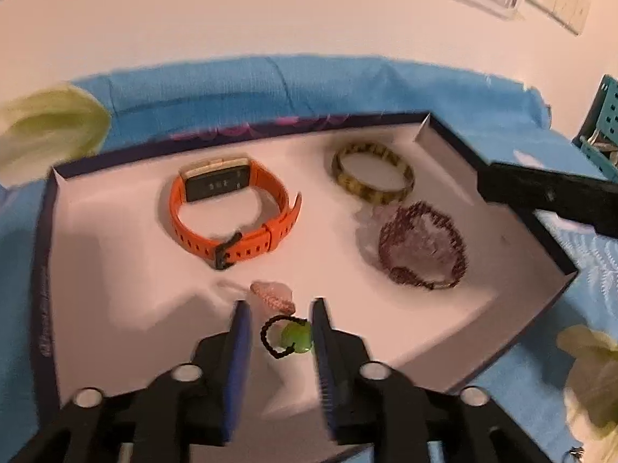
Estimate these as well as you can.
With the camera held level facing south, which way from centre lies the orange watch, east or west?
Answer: east
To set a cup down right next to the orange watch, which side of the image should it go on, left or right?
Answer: left
